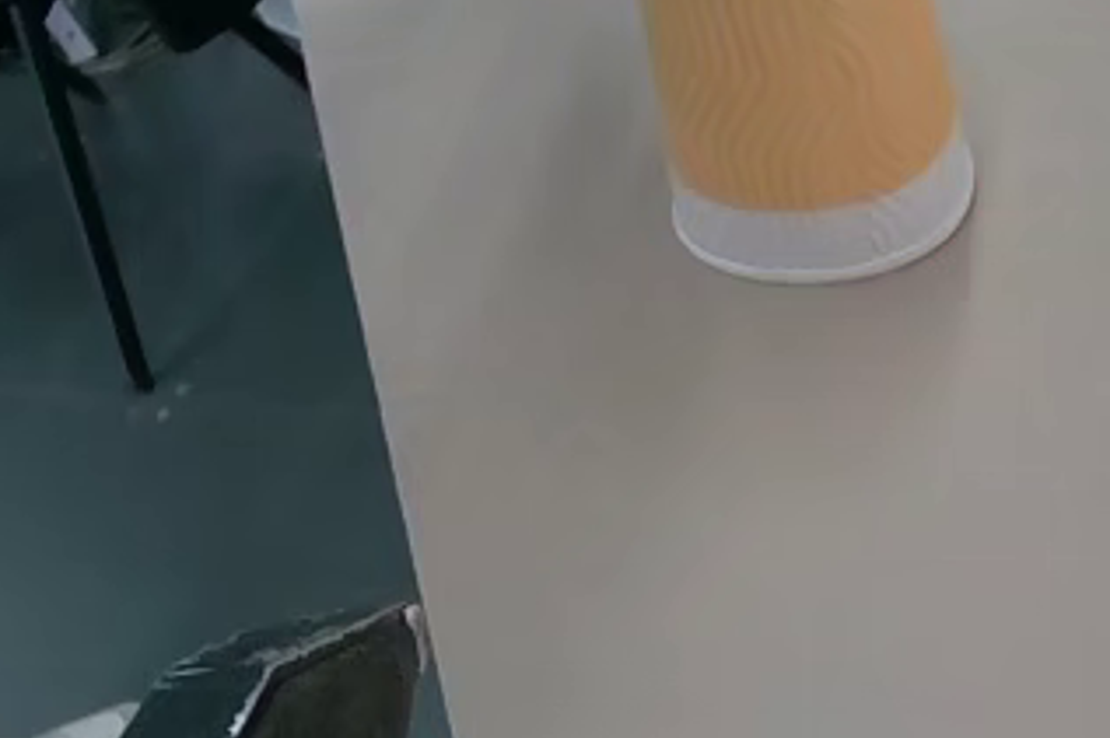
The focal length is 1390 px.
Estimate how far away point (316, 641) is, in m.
0.082
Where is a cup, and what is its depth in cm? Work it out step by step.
Location: (817, 159)
Opposite edges: (652, 53), (932, 11)
Apparent span = √((932 − 652)² + (53 − 11)²) = 283 px
Actual span ≈ 5.9 cm
Distance from the camera = focal length × actual span / apparent span = 1390 × 5.9 / 283 = 29.0 cm
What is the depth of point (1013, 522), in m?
0.260
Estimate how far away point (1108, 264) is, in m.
0.302
